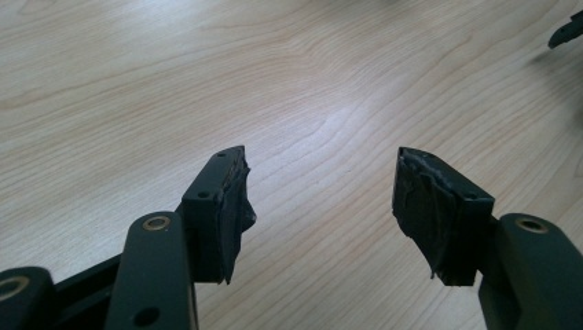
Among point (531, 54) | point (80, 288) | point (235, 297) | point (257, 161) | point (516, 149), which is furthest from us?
point (531, 54)

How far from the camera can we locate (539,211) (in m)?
0.198

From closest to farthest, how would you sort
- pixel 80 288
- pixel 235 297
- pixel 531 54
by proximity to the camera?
pixel 80 288, pixel 235 297, pixel 531 54

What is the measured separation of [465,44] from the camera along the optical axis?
0.241 metres

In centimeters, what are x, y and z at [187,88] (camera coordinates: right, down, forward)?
(-6.2, -4.6, 17.8)

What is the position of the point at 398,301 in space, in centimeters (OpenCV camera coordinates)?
(5.7, 7.3, 15.9)

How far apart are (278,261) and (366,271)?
49 millimetres

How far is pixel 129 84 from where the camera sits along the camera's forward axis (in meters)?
0.171

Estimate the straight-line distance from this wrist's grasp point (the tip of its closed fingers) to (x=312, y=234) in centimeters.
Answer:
6.2

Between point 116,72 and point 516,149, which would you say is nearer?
point 116,72

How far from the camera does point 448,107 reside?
213 millimetres

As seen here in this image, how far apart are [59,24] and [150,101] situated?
0.243 feet

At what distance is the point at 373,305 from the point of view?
0.156m

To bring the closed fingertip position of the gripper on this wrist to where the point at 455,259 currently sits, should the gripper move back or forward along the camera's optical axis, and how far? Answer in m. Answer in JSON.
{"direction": "back", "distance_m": 0.037}

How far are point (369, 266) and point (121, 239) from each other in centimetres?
12.7

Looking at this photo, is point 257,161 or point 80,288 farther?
point 257,161

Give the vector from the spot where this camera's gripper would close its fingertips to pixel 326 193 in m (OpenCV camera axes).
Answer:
(0.010, 0.014, 0.061)

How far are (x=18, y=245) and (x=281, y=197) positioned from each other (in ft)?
0.405

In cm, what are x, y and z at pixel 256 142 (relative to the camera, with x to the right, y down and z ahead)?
(-2.1, -1.3, 17.5)

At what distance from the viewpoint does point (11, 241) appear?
134mm

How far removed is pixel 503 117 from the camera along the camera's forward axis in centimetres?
22.1

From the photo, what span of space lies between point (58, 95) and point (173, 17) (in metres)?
0.084

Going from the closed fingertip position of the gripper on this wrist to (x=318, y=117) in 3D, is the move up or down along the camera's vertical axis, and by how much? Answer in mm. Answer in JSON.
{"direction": "up", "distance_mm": 32}

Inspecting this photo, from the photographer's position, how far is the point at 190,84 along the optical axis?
17.9cm

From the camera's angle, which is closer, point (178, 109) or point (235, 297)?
point (235, 297)

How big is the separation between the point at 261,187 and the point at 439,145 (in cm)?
12.3

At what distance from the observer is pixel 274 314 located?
0.145 meters
